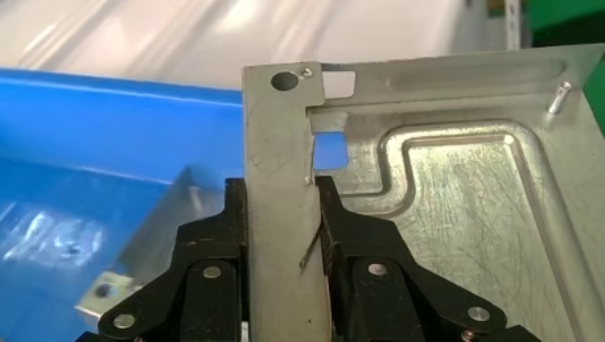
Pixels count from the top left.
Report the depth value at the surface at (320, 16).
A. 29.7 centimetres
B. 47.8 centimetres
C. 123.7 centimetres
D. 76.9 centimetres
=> B
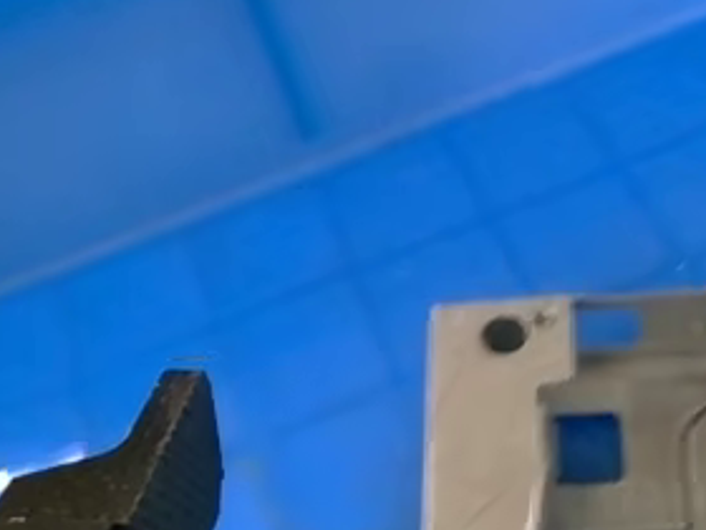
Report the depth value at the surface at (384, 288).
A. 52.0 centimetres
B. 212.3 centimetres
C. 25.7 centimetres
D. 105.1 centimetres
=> C
